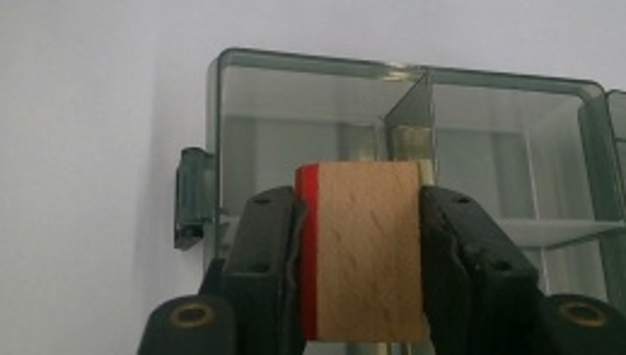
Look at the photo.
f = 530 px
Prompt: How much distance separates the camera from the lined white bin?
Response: I can't find the lined white bin in this picture.

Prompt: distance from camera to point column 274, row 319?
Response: The range from the camera to point column 274, row 319 is 68mm.

